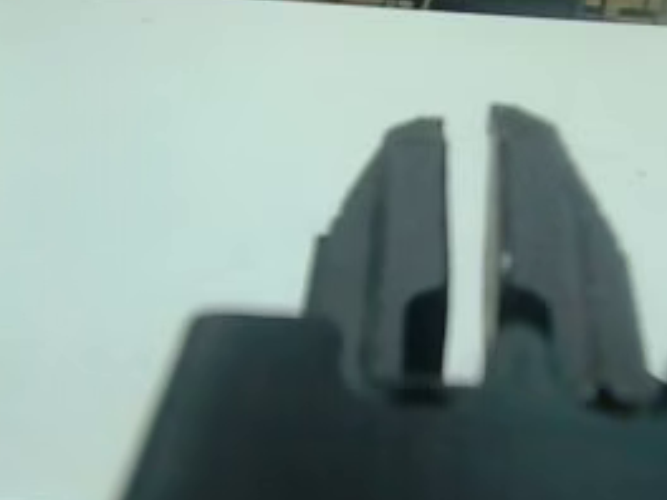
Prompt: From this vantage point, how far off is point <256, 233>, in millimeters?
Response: Estimated at 320 millimeters.

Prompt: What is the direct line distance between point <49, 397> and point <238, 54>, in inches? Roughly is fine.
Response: They're about 15 inches apart.

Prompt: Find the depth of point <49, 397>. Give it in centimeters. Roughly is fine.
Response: Looks like 24 centimeters.

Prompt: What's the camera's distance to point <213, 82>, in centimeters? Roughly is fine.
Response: Roughly 50 centimeters from the viewpoint.

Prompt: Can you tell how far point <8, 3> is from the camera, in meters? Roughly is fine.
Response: About 0.67 meters from the camera.

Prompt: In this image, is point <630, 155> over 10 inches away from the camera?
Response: yes

